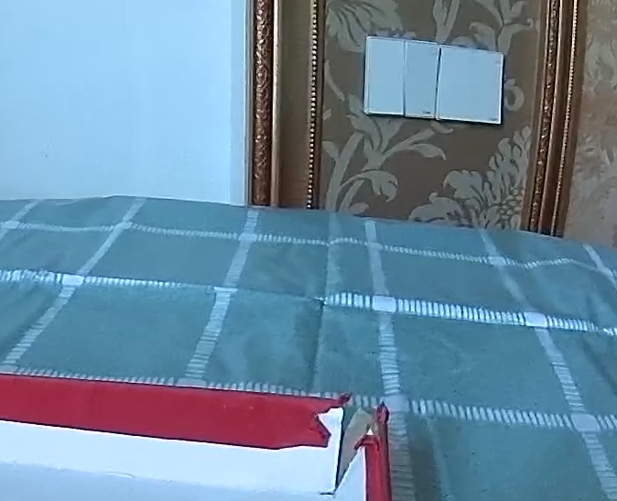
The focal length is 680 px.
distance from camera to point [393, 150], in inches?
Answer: 31.3 inches.
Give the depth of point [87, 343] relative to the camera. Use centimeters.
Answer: 32.3 centimeters.
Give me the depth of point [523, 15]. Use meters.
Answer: 0.782 meters.
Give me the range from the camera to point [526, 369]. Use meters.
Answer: 0.331 meters.
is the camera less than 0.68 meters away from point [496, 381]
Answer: Yes.
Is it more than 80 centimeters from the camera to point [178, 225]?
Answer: No.
